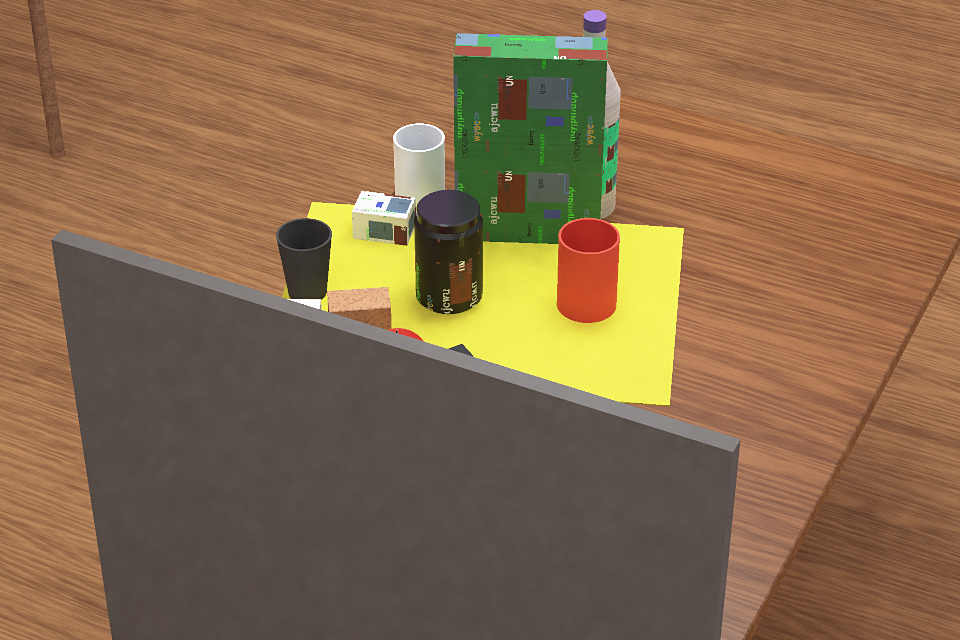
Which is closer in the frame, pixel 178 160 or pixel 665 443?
pixel 665 443

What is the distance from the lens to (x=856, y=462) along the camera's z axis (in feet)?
11.360

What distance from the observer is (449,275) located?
8.999 feet

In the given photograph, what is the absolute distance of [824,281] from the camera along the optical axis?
2.848 m

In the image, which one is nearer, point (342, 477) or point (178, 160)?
point (342, 477)

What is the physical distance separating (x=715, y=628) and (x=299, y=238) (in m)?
0.915

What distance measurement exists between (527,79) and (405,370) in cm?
73.0

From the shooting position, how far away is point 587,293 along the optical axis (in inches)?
108.08

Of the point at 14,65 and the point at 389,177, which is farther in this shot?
the point at 14,65

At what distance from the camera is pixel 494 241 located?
9.558 feet

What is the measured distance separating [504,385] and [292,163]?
2.126 metres

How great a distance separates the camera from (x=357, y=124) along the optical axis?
424.7cm

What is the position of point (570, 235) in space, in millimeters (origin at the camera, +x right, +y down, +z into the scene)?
(117, -109, 2772)

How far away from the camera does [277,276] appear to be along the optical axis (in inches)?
151.73

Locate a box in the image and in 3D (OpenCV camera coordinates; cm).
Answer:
(383, 218), at (-13.0, -13.7, 288.7)

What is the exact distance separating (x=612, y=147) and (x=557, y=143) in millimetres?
118

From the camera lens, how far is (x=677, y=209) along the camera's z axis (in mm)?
2978

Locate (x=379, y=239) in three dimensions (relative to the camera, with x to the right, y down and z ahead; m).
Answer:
(-0.136, -0.109, 2.910)

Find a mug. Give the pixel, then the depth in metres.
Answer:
(588,270), 2.723 metres
